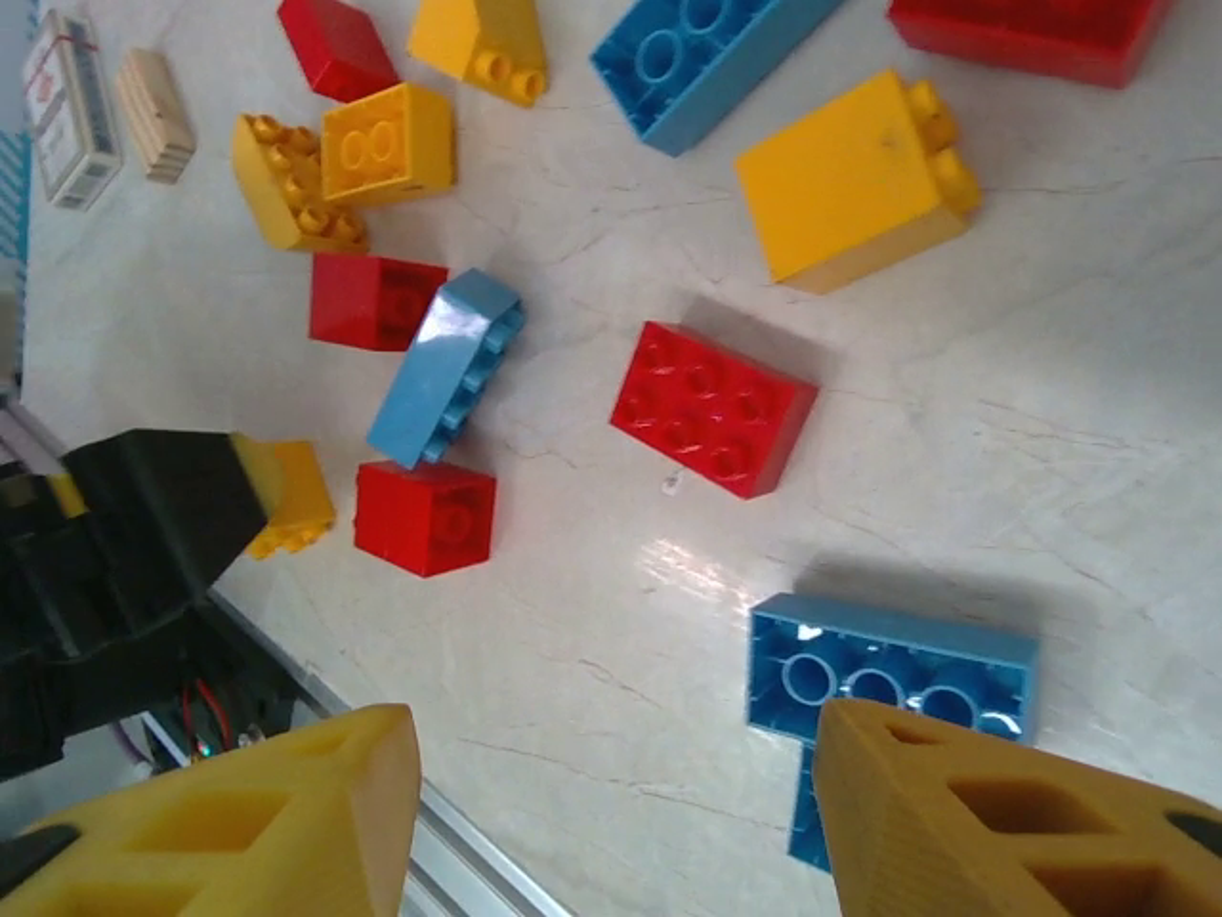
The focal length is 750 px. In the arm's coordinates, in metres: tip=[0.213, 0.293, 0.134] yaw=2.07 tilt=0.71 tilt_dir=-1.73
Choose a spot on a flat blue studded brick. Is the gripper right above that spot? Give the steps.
Flat blue studded brick: pixel (888, 669)
Going straight down, the gripper lands at: (879, 574)
Gap right in the image ≈ 0.008 m
Gap up in the image ≈ -0.018 m
Image right, in the arm's axes = (cos(yaw), sin(yaw)) = (cos(2.07), sin(2.07)) = (-0.479, 0.878)
Image up, in the arm's axes = (-sin(yaw), cos(yaw)) = (-0.878, -0.479)
Move = gap right · image right + gap up · image up = 0.008 · (-0.479, 0.878) + (-0.018) · (-0.878, -0.479) = (0.012, 0.016) m
Goal = tip + move = (0.213, 0.293) + (0.012, 0.016) = (0.225, 0.309) m
Length of the move = √(0.012² + 0.016²) = 0.02000 m
Lined up (within 0.02 m)? 0.02000 ≥ 0.02, so no
